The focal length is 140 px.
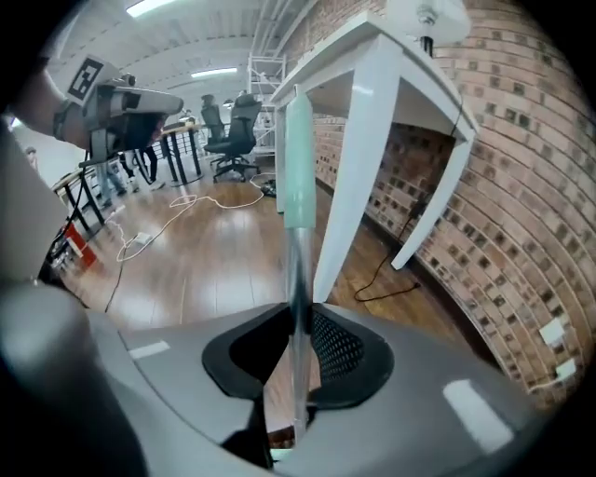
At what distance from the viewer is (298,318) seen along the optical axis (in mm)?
100

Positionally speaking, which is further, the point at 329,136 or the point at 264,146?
the point at 264,146

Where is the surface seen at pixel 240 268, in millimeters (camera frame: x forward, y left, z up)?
(643, 293, -168)

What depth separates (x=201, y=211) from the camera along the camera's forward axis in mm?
1030

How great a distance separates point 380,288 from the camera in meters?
0.59

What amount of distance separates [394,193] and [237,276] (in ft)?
3.12

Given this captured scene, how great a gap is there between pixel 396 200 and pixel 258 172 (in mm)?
1742

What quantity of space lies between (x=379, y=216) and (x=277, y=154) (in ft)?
2.49

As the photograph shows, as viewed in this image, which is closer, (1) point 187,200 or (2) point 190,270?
(2) point 190,270

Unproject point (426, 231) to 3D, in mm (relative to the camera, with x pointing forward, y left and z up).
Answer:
(489, -559, 14)

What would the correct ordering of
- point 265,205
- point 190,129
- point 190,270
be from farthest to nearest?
point 190,129 → point 265,205 → point 190,270

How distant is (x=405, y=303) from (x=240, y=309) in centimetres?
73.2

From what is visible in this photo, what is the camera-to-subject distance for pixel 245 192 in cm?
132.9

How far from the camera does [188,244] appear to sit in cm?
73.2

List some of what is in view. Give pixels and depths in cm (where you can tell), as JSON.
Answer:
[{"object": "silver shaft", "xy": [298, 270], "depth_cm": 9.7}, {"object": "mint-green grip", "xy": [298, 167]}]

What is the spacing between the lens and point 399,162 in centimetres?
61.1

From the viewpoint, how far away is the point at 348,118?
0.593ft

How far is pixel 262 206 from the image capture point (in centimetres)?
111.9
